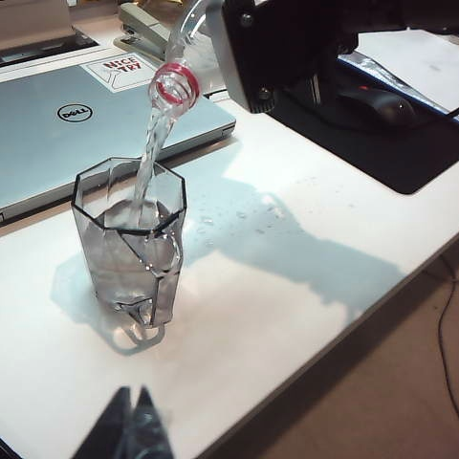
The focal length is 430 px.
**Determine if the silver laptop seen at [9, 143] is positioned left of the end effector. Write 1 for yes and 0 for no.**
1

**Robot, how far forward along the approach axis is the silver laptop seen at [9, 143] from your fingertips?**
378 millimetres

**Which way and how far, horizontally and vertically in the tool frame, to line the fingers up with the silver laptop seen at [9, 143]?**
left: 169 millimetres and down: 62 millimetres

